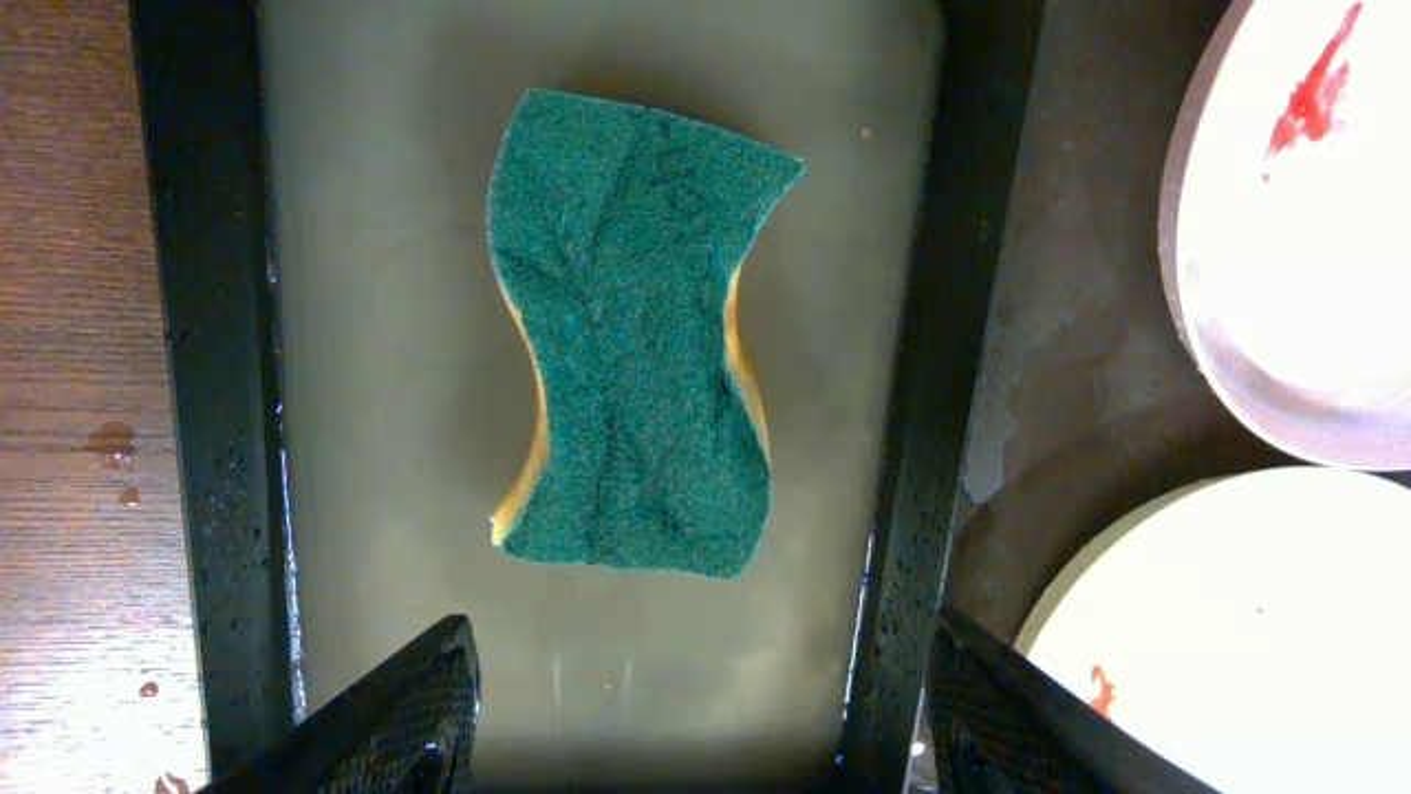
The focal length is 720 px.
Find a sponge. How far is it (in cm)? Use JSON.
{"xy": [633, 190], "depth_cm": 16.6}
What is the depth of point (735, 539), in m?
0.19
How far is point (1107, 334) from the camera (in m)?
0.22
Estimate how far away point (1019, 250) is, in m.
0.21
